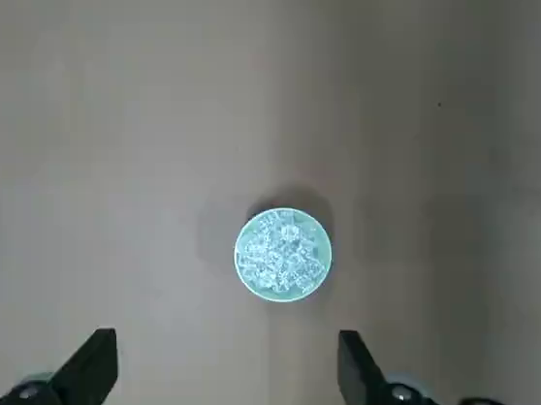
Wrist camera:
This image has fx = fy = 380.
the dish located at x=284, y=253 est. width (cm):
13.8
